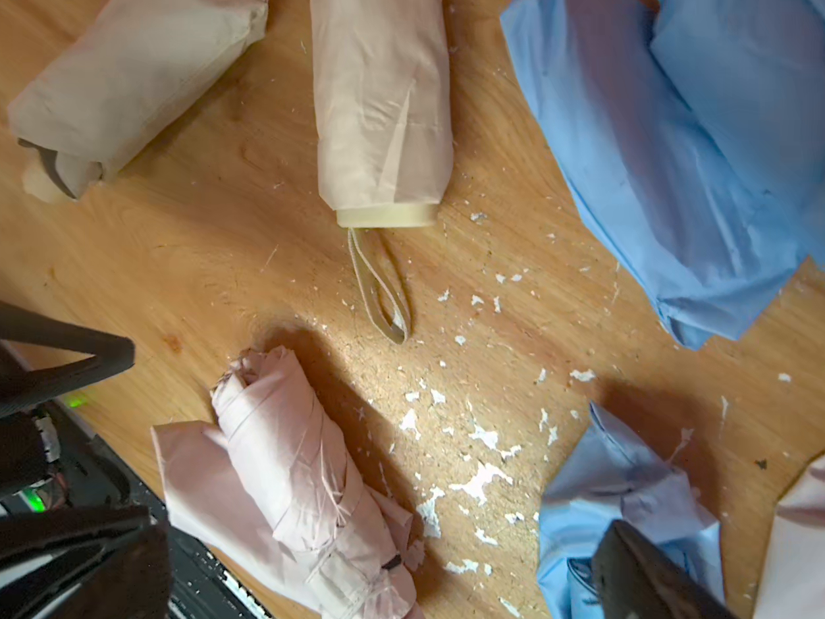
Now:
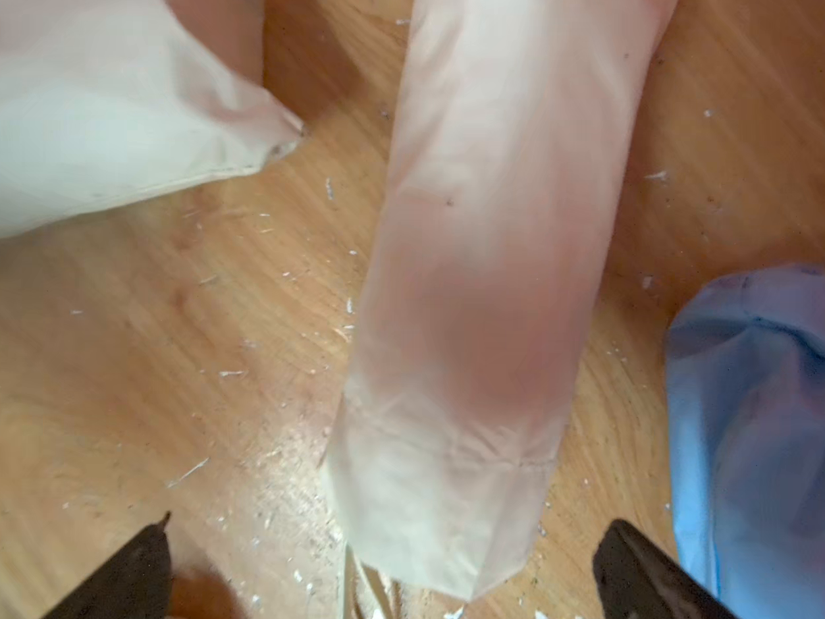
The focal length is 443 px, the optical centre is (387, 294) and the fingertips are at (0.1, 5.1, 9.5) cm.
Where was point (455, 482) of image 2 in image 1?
[370, 139]
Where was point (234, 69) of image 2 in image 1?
out of view
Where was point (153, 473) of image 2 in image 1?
[252, 266]
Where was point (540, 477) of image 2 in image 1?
[427, 132]
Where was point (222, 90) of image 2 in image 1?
out of view
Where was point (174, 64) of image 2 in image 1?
out of view
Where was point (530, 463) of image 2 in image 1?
[414, 122]
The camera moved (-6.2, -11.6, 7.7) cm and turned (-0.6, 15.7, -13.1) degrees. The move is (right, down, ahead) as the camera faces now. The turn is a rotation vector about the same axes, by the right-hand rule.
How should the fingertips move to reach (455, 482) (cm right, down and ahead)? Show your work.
In image 1: (370, 139)
Lens distortion: small
Corrected for the turn = (370, 139) rotated by (0.6, -15.7, 13.1) degrees = (284, 114)
Parallax in y = 114 - 482 = -368 px
Pixels from centre = 114 - 294 = -180 px
Depth = (focal length * move down - pixels from centre * move ahead) / parallax = (443 * (-11.6) - (-180) * 7.7) / (-368) = (-5138.8 - (-1386)) / (-368) = -3752.8 / (-368) = 10.2 cm
Right of the camera: about 1.6 cm
Down from the camera: about 4.0 cm
From the fingertips = (right, down, depth) - fingertips = (1.6, 4.0, 10.2) - (0.1, 5.1, 9.5) = (1.5, -1.1, 0.7) cm
Between the fingers? maybe
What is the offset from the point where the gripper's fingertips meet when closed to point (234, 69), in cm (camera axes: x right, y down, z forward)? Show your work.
In image 1: out of view, so can't triangulate
Depth: about 11.8 cm
Right of the camera: about -4.1 cm
Down from the camera: about -5.6 cm
From the fingertips = (right, down, depth) - fingertips = (-4.1, -5.6, 11.8) - (0.1, 5.1, 9.5) = (-4.2, -10.7, 2.3) cm
Between the fingers? no
